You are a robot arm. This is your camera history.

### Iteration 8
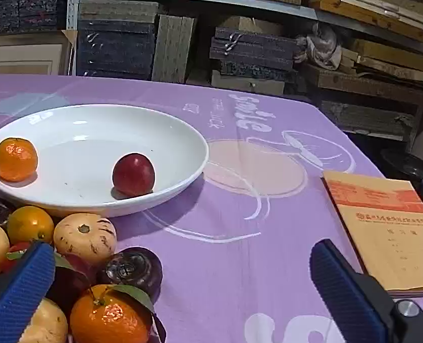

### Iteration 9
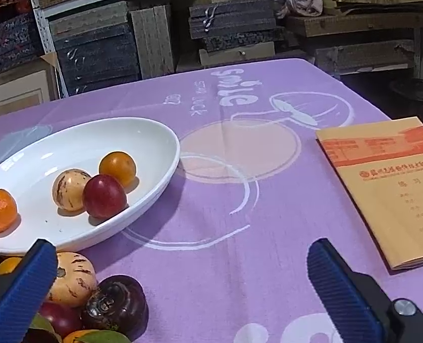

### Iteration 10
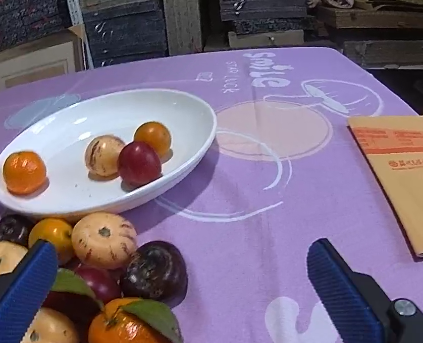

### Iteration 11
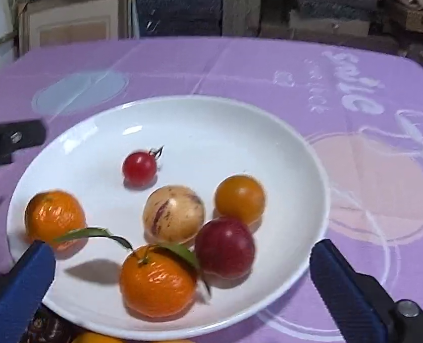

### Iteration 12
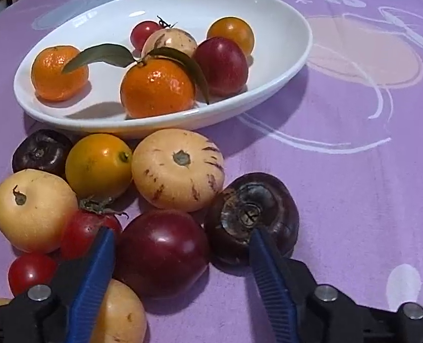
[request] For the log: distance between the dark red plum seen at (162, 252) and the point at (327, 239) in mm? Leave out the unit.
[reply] 85
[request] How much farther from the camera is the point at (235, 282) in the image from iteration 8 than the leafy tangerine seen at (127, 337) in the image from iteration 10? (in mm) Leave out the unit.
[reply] 93
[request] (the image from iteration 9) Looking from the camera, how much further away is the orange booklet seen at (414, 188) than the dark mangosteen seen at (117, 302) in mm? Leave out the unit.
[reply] 69
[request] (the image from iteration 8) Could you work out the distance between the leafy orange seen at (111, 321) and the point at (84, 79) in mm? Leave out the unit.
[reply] 704
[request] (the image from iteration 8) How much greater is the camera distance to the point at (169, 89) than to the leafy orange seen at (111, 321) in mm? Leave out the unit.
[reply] 563
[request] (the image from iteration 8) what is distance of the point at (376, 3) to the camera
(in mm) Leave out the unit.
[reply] 1184
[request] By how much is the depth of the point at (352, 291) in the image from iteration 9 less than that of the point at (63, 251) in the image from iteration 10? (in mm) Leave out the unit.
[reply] 125
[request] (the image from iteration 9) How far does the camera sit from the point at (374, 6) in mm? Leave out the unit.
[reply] 1139
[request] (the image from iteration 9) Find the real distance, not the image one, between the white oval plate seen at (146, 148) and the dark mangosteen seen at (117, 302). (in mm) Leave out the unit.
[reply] 221
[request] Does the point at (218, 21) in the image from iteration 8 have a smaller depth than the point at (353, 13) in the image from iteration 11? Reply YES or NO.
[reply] NO
